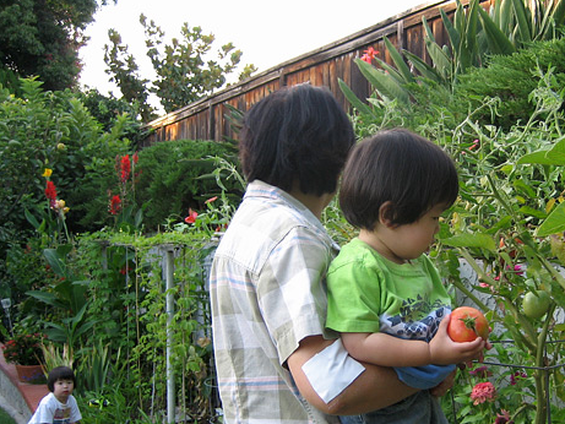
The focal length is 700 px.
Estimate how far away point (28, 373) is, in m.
6.023
